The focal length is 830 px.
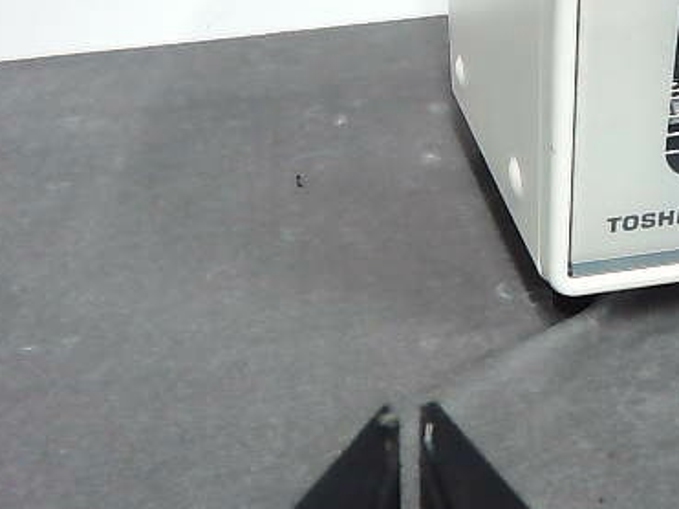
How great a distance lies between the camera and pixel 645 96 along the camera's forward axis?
268 mm

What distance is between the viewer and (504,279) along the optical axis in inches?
14.43

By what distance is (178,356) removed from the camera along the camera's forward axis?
348 millimetres

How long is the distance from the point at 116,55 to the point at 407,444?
63.4cm

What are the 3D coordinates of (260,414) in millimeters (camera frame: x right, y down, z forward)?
(-29, 59, 314)

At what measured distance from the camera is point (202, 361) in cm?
34.4

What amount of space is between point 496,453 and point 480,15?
188 millimetres

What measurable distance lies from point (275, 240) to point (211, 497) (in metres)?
0.159

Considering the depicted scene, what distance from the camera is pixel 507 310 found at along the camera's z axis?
34.8 centimetres

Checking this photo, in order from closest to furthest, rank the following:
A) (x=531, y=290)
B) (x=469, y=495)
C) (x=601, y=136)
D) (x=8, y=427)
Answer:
(x=469, y=495) → (x=601, y=136) → (x=8, y=427) → (x=531, y=290)

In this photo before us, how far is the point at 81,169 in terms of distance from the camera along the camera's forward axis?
0.509m

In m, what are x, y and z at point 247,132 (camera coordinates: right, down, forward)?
(-0.057, -0.077, 0.529)

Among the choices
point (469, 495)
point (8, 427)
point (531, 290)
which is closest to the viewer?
point (469, 495)

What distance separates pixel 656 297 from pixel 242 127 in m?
0.294

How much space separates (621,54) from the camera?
10.20 inches

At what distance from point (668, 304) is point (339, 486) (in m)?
0.279

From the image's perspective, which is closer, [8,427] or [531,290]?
[8,427]

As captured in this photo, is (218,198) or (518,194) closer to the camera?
(518,194)

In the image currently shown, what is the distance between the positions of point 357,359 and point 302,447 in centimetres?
4.9

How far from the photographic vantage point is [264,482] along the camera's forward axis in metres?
0.285

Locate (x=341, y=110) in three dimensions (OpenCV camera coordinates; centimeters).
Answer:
(0.1, -9.5, 54.5)

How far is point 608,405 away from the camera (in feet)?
0.966
